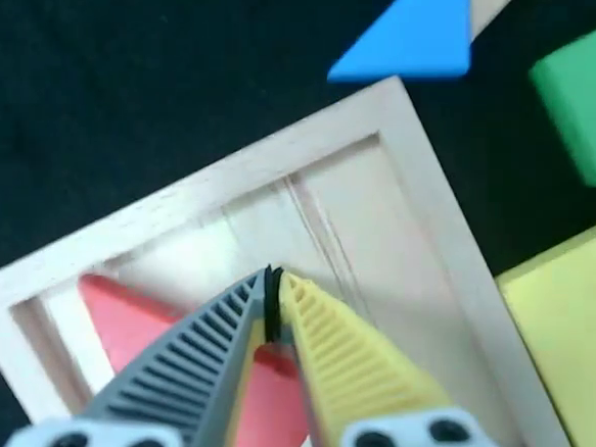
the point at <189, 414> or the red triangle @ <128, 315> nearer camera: The point at <189, 414>.
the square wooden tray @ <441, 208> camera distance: 117 millimeters.
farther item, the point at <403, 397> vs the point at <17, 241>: The point at <17, 241>.
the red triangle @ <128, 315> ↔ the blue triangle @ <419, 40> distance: 102 millimeters.
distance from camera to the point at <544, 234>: 125 millimeters.
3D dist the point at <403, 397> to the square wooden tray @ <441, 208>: 50 millimeters.
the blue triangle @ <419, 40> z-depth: 117 millimeters.
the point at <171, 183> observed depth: 120 millimeters.
